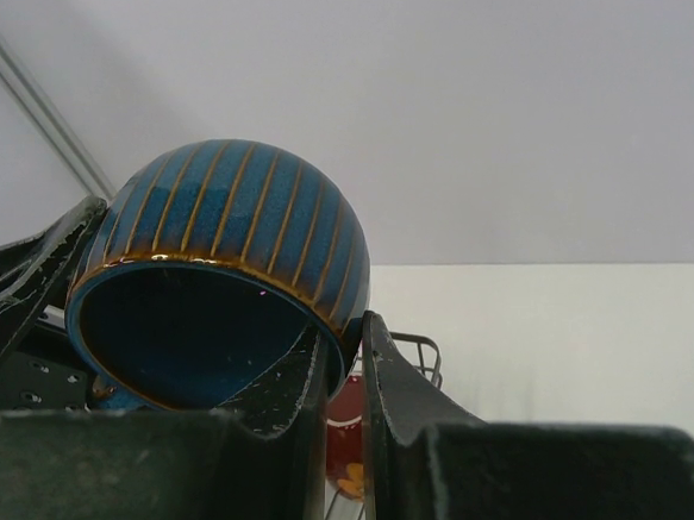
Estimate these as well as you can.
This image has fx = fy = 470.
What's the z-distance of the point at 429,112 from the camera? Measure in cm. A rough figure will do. I'd say 51 centimeters.
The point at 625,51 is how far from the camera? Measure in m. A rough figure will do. 0.41 meters.
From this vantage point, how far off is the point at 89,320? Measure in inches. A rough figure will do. Close to 5 inches.
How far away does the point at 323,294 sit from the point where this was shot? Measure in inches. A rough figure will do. That's 5 inches.
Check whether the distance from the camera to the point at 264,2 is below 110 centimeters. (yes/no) Yes.
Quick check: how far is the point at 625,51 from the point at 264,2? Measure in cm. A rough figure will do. Estimated: 35 centimeters.
